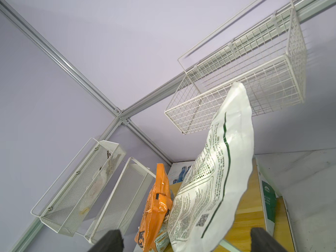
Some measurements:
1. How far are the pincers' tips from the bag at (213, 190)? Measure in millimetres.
The gap between the jaw tips and the bag at (213, 190) is about 86 mm.
